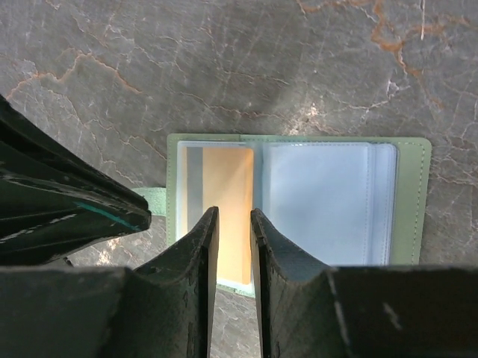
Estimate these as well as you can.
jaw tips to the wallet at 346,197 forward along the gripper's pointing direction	7mm.
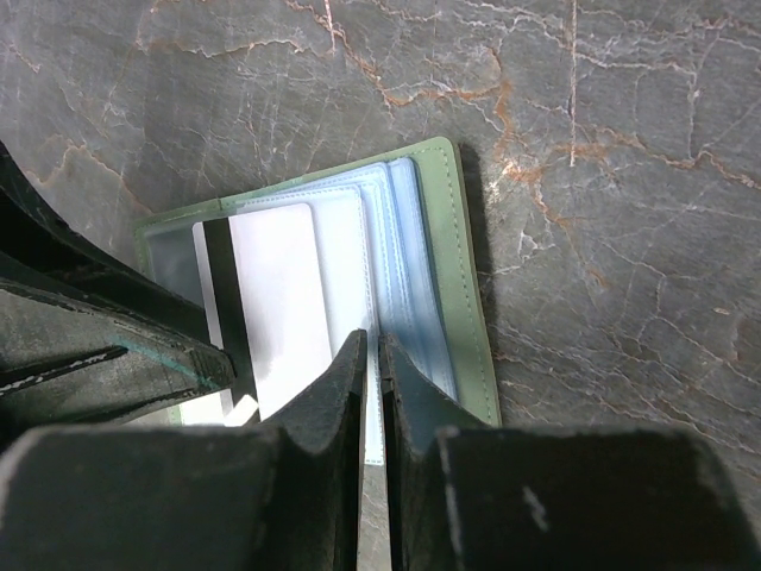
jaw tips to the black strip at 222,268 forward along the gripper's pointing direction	38mm.
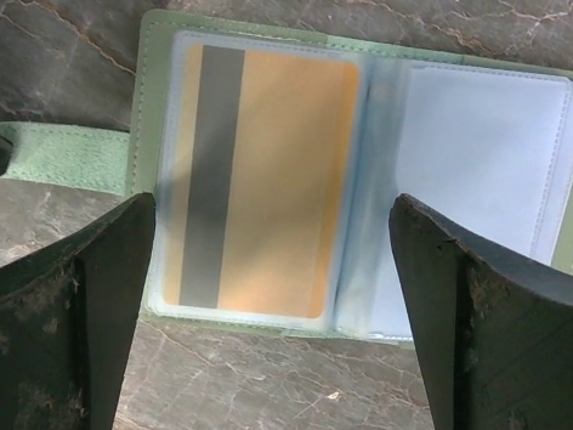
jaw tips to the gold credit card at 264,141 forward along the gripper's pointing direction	19mm.
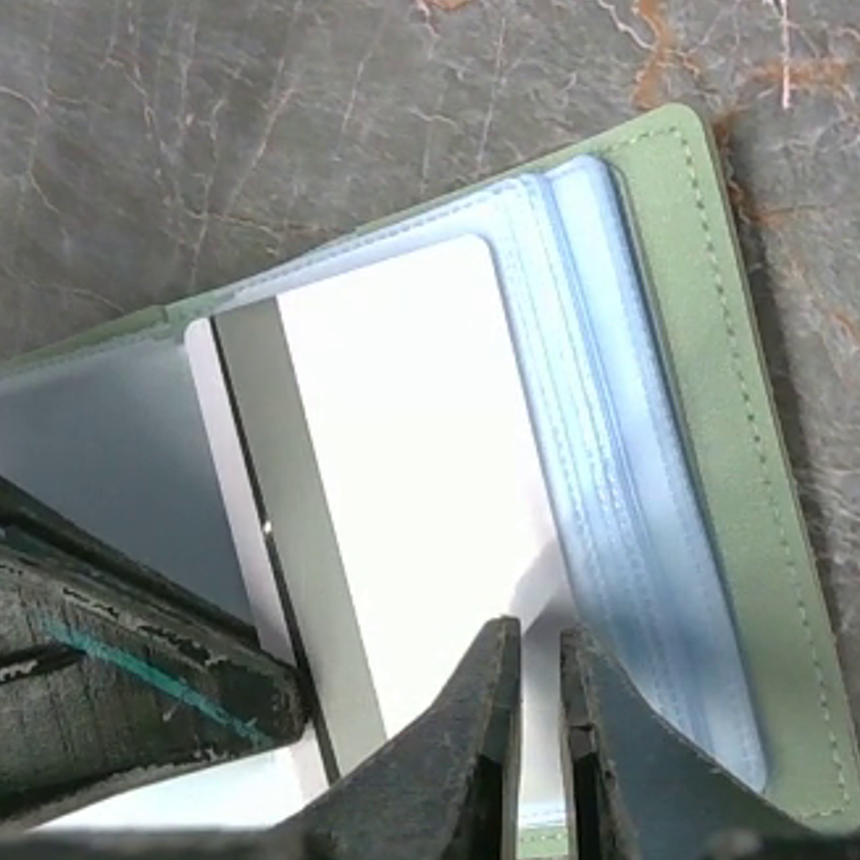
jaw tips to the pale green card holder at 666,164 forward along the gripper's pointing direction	49mm.
